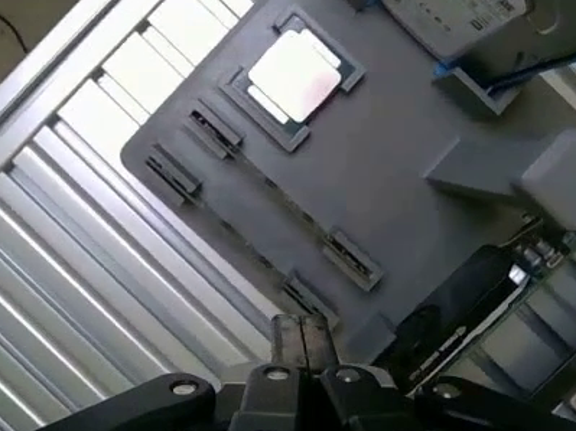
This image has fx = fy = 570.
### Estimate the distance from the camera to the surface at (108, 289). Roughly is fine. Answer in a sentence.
It's roughly 35 centimetres from the lens.

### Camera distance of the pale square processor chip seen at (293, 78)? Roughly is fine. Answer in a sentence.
That's 32 centimetres.

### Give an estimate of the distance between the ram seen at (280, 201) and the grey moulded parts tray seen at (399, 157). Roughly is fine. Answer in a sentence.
That's roughly 7 centimetres.

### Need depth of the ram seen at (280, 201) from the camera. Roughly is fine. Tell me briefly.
34 centimetres from the camera.

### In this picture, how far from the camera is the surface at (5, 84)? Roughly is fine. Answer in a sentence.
The surface at (5, 84) sits about 33 centimetres away.

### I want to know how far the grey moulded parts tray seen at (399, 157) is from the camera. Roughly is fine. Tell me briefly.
Around 34 centimetres.

